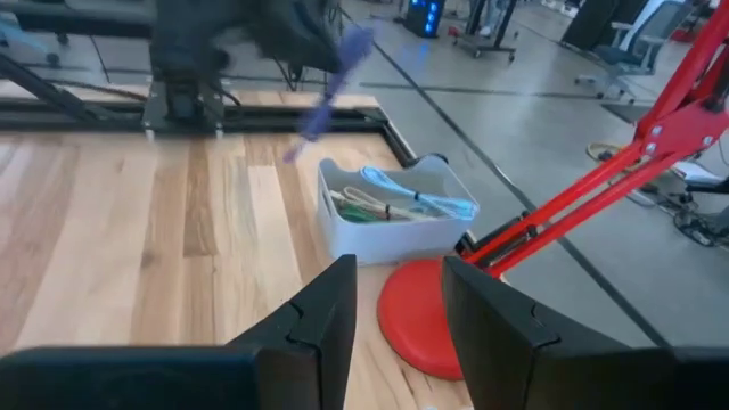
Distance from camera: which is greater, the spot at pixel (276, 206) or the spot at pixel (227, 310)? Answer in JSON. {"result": "spot at pixel (276, 206)"}
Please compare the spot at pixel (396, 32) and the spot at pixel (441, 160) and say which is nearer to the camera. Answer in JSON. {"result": "spot at pixel (441, 160)"}
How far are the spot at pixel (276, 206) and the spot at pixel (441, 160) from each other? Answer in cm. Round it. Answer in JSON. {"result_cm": 25}
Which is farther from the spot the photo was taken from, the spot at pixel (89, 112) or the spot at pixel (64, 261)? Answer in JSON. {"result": "spot at pixel (89, 112)"}
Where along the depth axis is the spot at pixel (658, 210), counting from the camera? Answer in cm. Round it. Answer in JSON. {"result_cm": 271}
